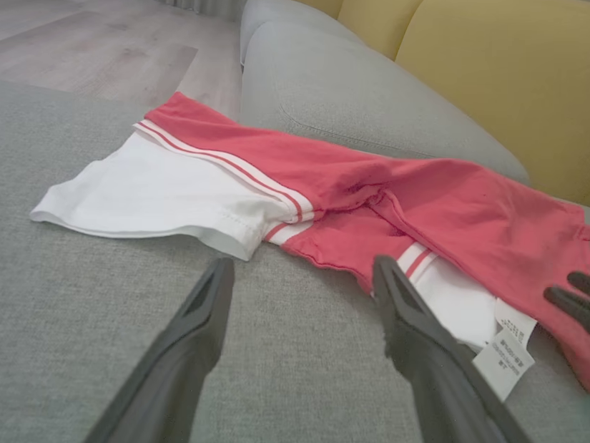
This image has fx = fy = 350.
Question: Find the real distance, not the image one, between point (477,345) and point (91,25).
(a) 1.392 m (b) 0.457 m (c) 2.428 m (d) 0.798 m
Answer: c

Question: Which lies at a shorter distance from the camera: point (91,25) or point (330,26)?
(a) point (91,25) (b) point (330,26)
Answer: b

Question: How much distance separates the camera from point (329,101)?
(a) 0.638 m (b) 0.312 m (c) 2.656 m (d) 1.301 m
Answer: a

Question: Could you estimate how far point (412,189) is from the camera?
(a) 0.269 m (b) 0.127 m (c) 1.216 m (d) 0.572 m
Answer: a

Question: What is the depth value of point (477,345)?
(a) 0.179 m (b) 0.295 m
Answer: a

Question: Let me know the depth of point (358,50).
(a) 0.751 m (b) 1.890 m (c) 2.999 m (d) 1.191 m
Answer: d

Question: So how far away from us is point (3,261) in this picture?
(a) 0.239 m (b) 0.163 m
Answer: b

